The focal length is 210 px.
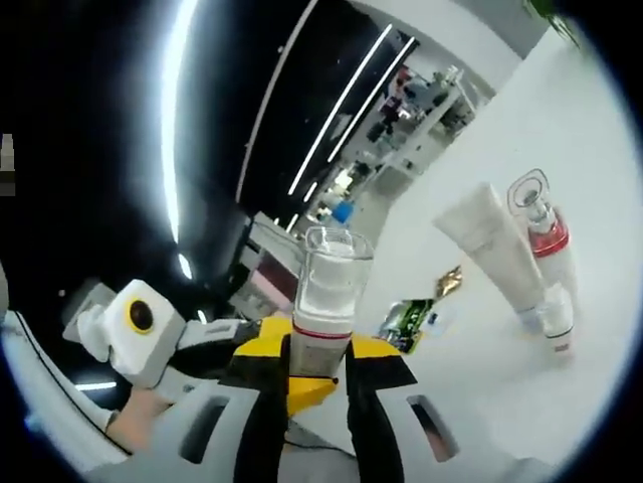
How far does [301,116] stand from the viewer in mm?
3562

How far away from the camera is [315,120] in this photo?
3.938 meters

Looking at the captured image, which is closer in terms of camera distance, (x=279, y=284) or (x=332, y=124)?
(x=279, y=284)

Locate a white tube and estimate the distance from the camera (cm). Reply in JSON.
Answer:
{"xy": [492, 252], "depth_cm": 13.2}

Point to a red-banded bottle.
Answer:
(548,242)

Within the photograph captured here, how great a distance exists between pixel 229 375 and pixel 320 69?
13.444ft

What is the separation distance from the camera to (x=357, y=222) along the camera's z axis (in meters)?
2.872

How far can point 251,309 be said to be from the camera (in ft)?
14.983

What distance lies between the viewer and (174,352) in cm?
12.8

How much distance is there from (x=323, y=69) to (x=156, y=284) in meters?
4.581

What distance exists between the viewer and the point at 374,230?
2.815 meters

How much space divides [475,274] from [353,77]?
4.846 metres

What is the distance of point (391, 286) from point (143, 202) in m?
2.557

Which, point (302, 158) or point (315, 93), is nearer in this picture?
point (315, 93)

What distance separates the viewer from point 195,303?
3.679 metres

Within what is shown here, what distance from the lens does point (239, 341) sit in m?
0.133

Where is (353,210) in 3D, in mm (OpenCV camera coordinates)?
(518, -464, 3091)

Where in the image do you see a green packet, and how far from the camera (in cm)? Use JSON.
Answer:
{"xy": [407, 317], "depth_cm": 40.0}

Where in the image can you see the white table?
(573, 121)

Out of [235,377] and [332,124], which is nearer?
[235,377]

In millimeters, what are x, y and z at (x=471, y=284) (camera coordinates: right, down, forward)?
(261, 71, 288)
